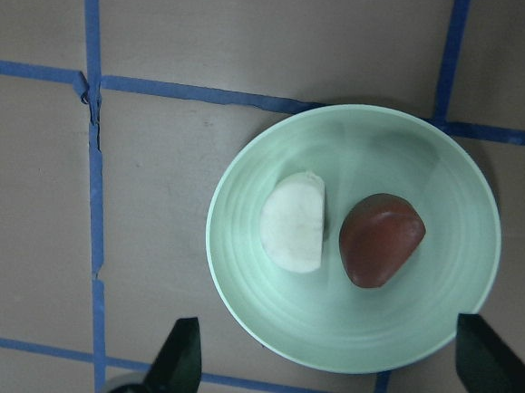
How far into the scene is the pale green plate, counting from the camera? Tell me briefly. The depth of the pale green plate is 28.8 cm.
What would you say the width of the pale green plate is? Tell me briefly. The pale green plate has a width of 17.0 cm.
